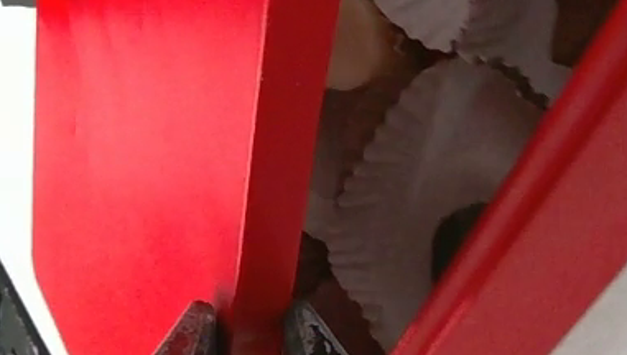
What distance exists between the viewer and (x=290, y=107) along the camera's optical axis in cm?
12.1

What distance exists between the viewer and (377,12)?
24.8cm

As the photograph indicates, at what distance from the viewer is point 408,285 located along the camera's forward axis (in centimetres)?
23.6

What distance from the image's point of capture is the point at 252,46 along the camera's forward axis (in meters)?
0.119

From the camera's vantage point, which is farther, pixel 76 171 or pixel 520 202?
pixel 76 171

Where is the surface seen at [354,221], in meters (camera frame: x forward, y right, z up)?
(0.255, 0.014, -0.016)

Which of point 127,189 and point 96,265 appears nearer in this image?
point 127,189

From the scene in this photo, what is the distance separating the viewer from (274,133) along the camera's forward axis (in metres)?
0.122

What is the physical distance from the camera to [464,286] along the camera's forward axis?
153 mm

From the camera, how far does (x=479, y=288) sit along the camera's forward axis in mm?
152

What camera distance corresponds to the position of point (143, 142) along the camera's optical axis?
175 millimetres

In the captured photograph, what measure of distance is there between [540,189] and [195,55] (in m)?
0.073

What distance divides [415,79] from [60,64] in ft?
0.413

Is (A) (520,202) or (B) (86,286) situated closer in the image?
(A) (520,202)

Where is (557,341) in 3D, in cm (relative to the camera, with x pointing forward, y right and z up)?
(19.5, 6.6, -4.5)

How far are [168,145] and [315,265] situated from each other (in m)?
0.126

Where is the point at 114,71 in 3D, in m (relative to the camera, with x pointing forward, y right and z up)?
(0.194, -0.055, 0.029)

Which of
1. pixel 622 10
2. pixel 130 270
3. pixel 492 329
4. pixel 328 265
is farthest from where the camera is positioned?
pixel 328 265

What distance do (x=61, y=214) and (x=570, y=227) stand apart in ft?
0.604

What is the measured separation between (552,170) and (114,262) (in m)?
0.124

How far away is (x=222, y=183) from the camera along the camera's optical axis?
13.2cm

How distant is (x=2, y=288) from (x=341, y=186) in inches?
20.22

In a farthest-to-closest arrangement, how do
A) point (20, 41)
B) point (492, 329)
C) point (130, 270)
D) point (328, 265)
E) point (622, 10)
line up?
point (20, 41)
point (328, 265)
point (130, 270)
point (492, 329)
point (622, 10)
